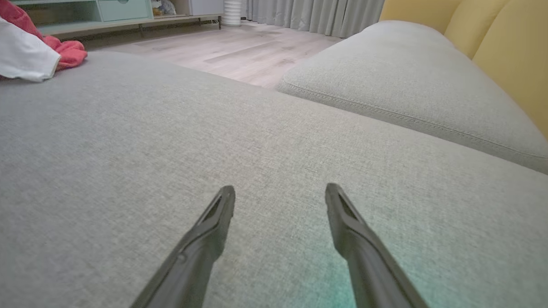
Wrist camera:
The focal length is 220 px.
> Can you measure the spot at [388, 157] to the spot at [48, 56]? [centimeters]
41.1 centimeters
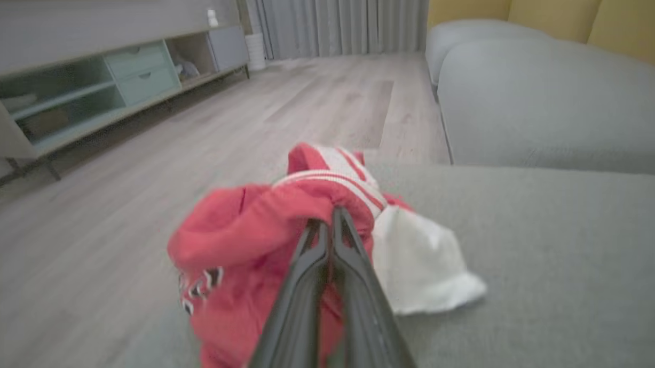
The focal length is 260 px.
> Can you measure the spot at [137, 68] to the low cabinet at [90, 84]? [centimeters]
27.2 centimeters
